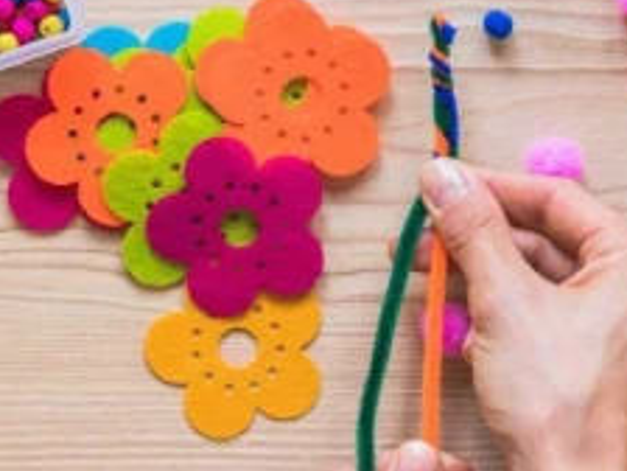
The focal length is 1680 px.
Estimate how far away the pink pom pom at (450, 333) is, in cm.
84.8
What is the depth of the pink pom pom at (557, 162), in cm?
84.7
